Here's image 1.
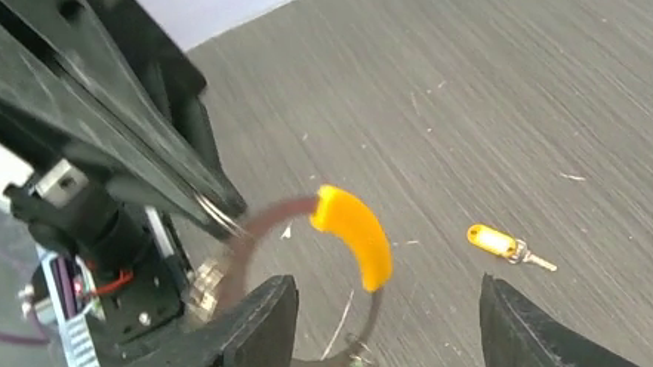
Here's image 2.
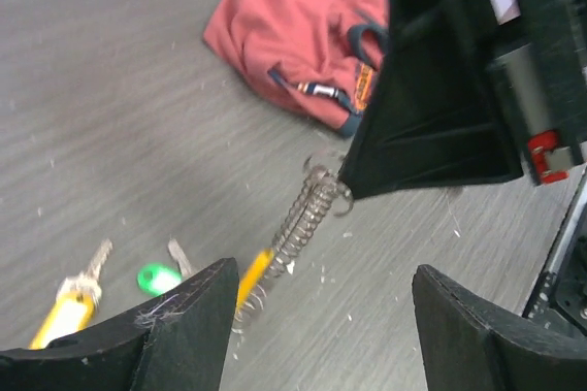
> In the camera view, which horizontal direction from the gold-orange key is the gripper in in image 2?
right
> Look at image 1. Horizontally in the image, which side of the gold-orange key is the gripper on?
left
